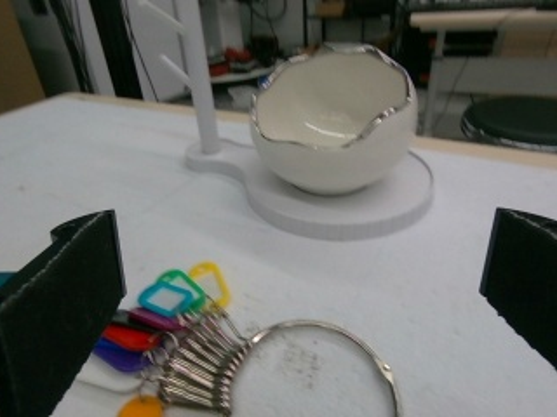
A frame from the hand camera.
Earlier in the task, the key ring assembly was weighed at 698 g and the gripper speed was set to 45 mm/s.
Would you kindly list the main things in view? Bowl, white stand, metal ring, colourful tags, tabletop, gripper fingers
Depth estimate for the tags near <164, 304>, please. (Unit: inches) 9.0 in
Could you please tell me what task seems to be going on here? Picking up or hanging a key ring
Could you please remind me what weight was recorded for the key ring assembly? The recorded weight was 698 g.
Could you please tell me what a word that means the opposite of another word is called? A word with the opposite meaning is called an antonym.
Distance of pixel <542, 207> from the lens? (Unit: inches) 12.3 in
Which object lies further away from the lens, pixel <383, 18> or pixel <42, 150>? pixel <383, 18>
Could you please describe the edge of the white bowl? The bowl has a wavy, uneven rim with a shiny silver trim.
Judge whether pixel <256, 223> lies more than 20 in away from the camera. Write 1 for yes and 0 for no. 0
